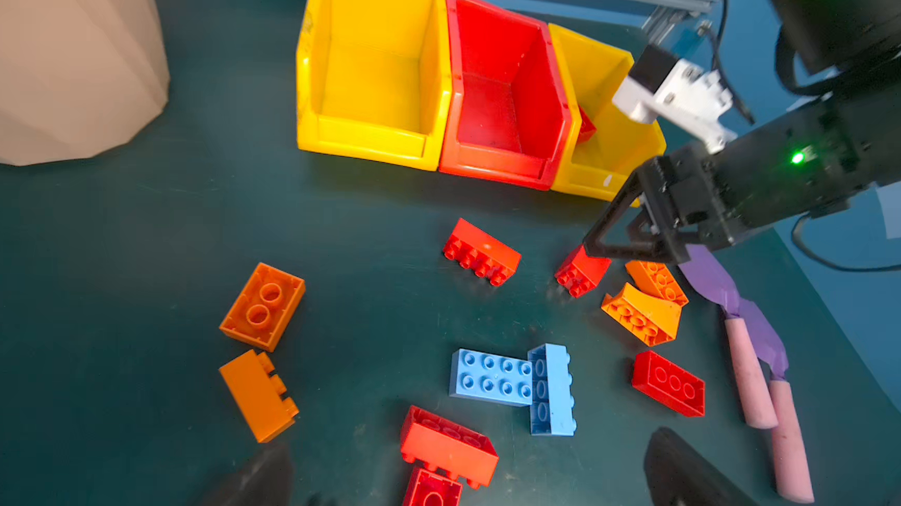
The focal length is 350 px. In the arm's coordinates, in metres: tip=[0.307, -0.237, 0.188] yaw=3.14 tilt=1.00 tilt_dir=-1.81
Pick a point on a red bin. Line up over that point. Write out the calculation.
Red bin: at (509, 112)
Spot straight below the gripper: (370, 454)
Offset right in the image ≈ 0.123 m
Offset up in the image ≈ 0.337 m
Image right, in the arm's axes = (cos(yaw), sin(yaw)) = (cos(3.14), sin(3.14)) = (-1.000, 0.002)
Image up, in the arm's axes = (-sin(yaw), cos(yaw)) = (-0.002, -1.000)
Move = offset right × image right + offset up × image up = 0.123 × (-1.000, 0.002) + 0.337 × (-0.002, -1.000) = (-0.124, -0.337) m
Goal = tip + move = (0.307, -0.237) + (-0.124, -0.337) = (0.183, -0.574) m
Distance to move = √((-0.124)² + (-0.337)²) = 0.359 m
Lined up to begin with (within 0.02 m)? 0.359 ≥ 0.02, so no
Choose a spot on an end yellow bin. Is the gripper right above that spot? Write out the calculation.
End yellow bin: at (373, 67)
Spot straight below the gripper: (370, 454)
Offset right in the image ≈ -0.039 m
Offset up in the image ≈ 0.346 m
Image right, in the arm's axes = (cos(yaw), sin(yaw)) = (cos(3.14), sin(3.14)) = (-1.000, 0.002)
Image up, in the arm's axes = (-sin(yaw), cos(yaw)) = (-0.002, -1.000)
Move = offset right × image right + offset up × image up = -0.039 × (-1.000, 0.002) + 0.346 × (-0.002, -1.000) = (0.038, -0.346) m
Goal = tip + move = (0.307, -0.237) + (0.038, -0.346) = (0.345, -0.583) m
Distance to move = √(0.038² + (-0.346)²) = 0.348 m
Lined up (within 0.02 m)? 0.348 ≥ 0.02, so no
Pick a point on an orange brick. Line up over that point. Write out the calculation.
Orange brick: at (269, 413)
Spot straight below the gripper: (370, 454)
Offset right in the image ≈ -0.065 m
Offset up in the image ≈ 0.021 m
Image right, in the arm's axes = (cos(yaw), sin(yaw)) = (cos(3.14), sin(3.14)) = (-1.000, 0.002)
Image up, in the arm's axes = (-sin(yaw), cos(yaw)) = (-0.002, -1.000)
Move = offset right × image right + offset up × image up = -0.065 × (-1.000, 0.002) + 0.021 × (-0.002, -1.000) = (0.065, -0.021) m
Goal = tip + move = (0.307, -0.237) + (0.065, -0.021) = (0.372, -0.258) m
Distance to move = √(0.065² + (-0.021)²) = 0.068 m
Lined up to begin with (within 0.02 m)? 0.068 ≥ 0.02, so no
